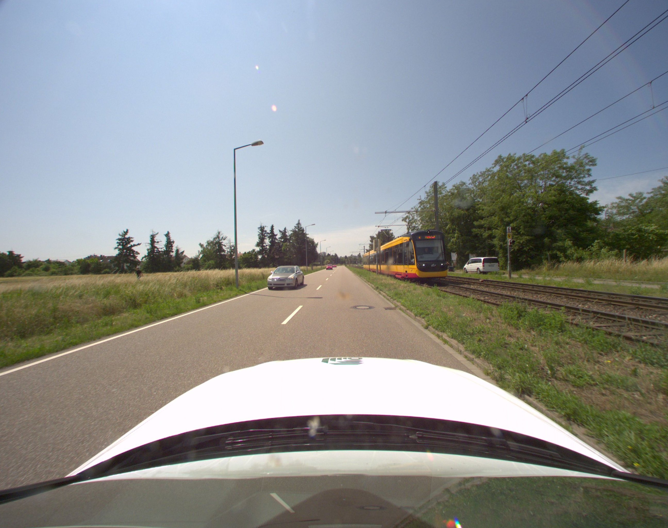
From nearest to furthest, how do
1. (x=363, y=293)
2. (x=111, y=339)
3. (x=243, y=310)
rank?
(x=111, y=339), (x=243, y=310), (x=363, y=293)

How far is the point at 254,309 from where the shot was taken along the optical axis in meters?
8.88

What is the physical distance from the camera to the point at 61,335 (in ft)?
18.7

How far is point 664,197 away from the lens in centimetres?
2470

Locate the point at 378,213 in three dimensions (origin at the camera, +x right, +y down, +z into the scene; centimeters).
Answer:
(474, -578, 3004)

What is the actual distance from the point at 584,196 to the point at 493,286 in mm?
20447

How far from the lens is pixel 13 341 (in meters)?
5.01

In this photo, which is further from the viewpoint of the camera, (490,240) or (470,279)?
(490,240)

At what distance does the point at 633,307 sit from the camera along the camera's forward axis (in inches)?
279

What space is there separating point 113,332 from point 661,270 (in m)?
25.8

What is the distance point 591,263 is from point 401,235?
1439cm

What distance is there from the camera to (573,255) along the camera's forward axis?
22264mm

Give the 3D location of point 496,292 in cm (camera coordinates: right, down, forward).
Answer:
(712, 132, 1128)

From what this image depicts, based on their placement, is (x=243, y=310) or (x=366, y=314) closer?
(x=366, y=314)

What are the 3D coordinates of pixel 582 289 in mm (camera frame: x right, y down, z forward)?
(10054, 1104, 10308)

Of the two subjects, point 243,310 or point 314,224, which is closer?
point 243,310

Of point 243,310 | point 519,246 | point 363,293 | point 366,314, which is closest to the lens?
point 366,314

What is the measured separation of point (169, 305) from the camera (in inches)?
350

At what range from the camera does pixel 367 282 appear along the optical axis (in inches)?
780

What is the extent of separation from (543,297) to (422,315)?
5.84 meters

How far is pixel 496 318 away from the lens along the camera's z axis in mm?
5275

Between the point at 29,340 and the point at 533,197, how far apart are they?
3206 cm

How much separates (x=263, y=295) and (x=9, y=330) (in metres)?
8.50
